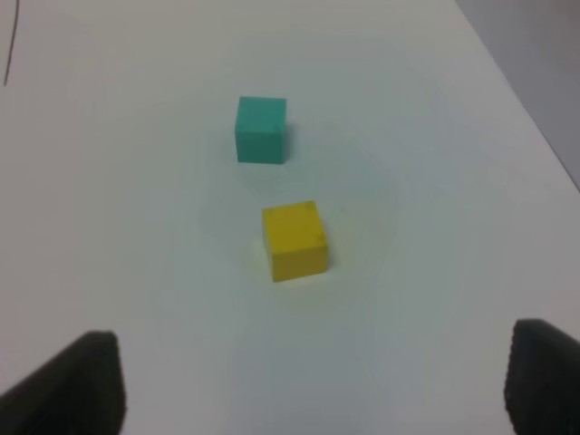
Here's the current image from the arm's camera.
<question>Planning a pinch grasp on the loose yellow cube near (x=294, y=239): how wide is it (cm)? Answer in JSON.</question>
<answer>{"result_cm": 4.3}</answer>
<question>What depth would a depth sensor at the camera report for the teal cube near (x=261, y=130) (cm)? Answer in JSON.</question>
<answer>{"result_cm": 47.0}</answer>
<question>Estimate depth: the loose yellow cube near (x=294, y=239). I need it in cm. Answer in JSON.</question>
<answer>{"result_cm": 39.6}</answer>
